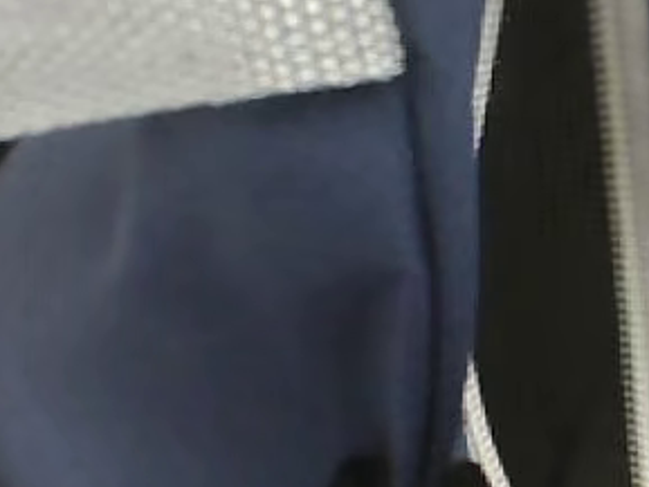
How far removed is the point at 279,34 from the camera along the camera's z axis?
4.55 inches

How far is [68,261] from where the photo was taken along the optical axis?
153 millimetres

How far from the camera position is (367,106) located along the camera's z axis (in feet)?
0.38

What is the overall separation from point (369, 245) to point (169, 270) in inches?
1.17

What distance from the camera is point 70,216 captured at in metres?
0.15

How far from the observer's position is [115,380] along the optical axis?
0.477 feet

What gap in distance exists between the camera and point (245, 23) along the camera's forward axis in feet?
0.38

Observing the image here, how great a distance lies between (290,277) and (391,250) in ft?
0.04

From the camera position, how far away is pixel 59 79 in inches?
4.79

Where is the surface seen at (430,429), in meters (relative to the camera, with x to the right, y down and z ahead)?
(0.011, 0.020, 0.115)

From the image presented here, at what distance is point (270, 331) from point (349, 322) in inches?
0.45

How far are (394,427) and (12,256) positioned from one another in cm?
7.5

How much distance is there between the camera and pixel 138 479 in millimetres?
146

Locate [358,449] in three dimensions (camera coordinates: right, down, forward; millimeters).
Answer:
(4, 23, 120)

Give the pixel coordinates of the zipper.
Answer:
(632, 256)
